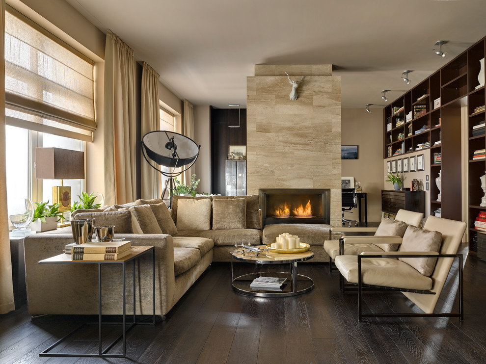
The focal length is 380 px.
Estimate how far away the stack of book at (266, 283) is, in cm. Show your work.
Edges: (251, 282), (284, 284)
Physical span ≈ 31.2 cm
Span in the image = √((284 − 251)² + (284 − 282)²) = 33 px
Distance from the camera = focal length × physical span ÷ span in the image = 380 × 31.2 ÷ 33 = 359.3 cm
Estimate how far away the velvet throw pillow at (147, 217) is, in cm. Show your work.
Edges: (129, 208), (162, 233)
Physical span ≈ 41.4 cm
Span in the image = √((162 − 129)² + (233 − 208)²) = 41 px
Distance from the camera = focal length × physical span ÷ span in the image = 380 × 41.4 ÷ 41 = 383.7 cm
